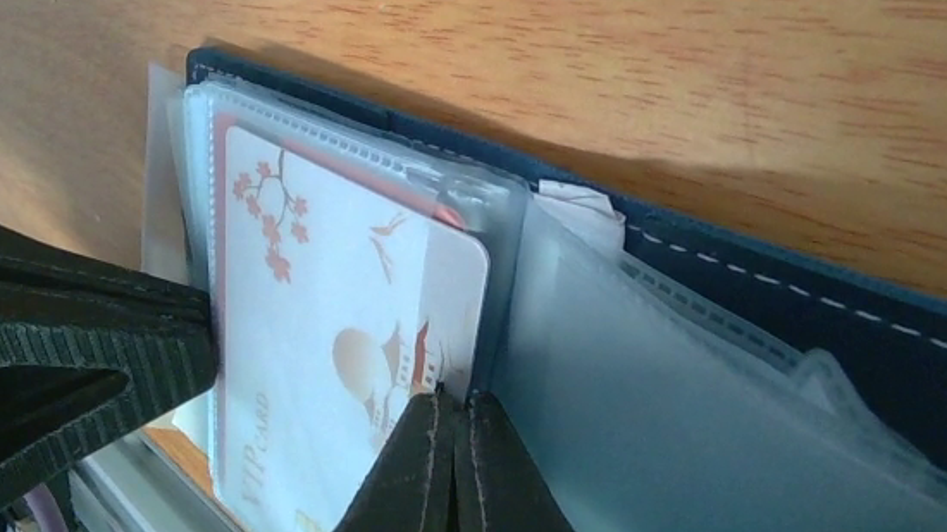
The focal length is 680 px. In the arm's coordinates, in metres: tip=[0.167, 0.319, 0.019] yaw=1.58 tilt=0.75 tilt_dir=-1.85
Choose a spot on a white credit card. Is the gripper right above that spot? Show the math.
White credit card: at (348, 293)
Going straight down, the gripper lands at: (499, 399)
Offset right in the picture ≈ -0.019 m
Offset up in the picture ≈ 0.016 m
Picture right, in the arm's axes = (cos(yaw), sin(yaw)) = (cos(1.58), sin(1.58)) = (-0.009, 1.000)
Picture up, in the arm's axes = (-sin(yaw), cos(yaw)) = (-1.000, -0.009)
Move = offset right · picture right + offset up · picture up = -0.019 · (-0.009, 1.000) + 0.016 · (-1.000, -0.009) = (-0.016, -0.019) m
Goal = tip + move = (0.167, 0.319) + (-0.016, -0.019) = (0.151, 0.300) m
Length of the move = √((-0.016)² + (-0.019)²) = 0.025 m
Lined up (within 0.02 m)? 0.025 ≥ 0.02, so no
